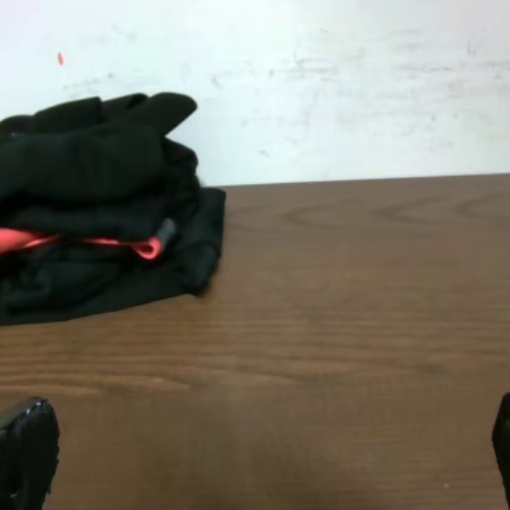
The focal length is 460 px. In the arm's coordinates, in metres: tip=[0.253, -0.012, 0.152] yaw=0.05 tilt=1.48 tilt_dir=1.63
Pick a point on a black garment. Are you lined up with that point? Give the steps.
Black garment: at (81, 169)
Where the gripper would land if it went straight down: below the image
Offset right in the image ~ -0.142 m
Offset up in the image ~ 0.264 m
Image right, in the arm's axes = (cos(yaw), sin(yaw)) = (cos(0.05), sin(0.05)) = (0.999, 0.050)
Image up, in the arm's axes = (-sin(yaw), cos(yaw)) = (-0.050, 0.999)
Move = offset right * image right + offset up * image up = -0.142 * (0.999, 0.050) + 0.264 * (-0.050, 0.999) = (-0.155, 0.257) m
New position = tip + move = (0.253, -0.012) + (-0.155, 0.257) = (0.098, 0.245) m
Length of the move = sqrt((-0.155)**2 + 0.257**2) = 0.300 m
Lined up (within 0.02 m)? 0.300 >= 0.02, so no
